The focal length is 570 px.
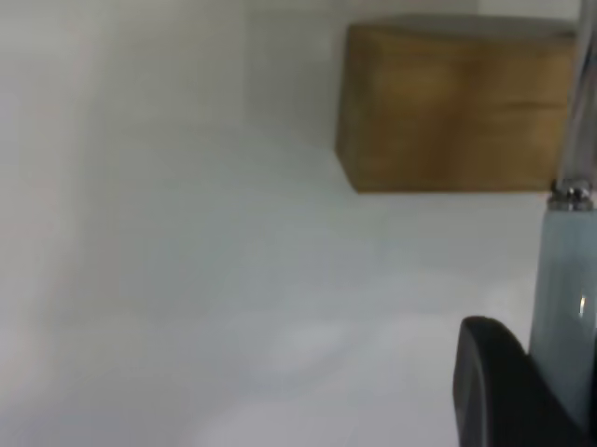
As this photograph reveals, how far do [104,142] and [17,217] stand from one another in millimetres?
34

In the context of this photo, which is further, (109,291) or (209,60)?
(109,291)

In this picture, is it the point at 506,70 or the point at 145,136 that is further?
the point at 145,136

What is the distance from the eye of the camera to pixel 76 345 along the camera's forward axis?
7.08 inches

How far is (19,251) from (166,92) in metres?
0.06

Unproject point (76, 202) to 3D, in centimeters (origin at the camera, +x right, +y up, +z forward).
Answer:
(-6.3, 0.8, 15.9)

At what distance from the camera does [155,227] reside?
16.5 cm

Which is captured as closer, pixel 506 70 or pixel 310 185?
pixel 506 70

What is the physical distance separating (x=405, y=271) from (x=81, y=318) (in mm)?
101

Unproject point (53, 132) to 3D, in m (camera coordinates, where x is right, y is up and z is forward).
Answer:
(-0.065, 0.025, 0.150)

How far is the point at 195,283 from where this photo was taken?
0.17 metres

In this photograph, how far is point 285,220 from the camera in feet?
0.55

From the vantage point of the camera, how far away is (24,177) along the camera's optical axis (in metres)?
0.15

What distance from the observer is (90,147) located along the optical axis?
0.500ft

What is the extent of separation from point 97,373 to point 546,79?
15.5cm

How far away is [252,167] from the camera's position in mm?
160

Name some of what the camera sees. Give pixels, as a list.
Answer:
- blue spoon (563, 278)

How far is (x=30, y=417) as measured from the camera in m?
0.19
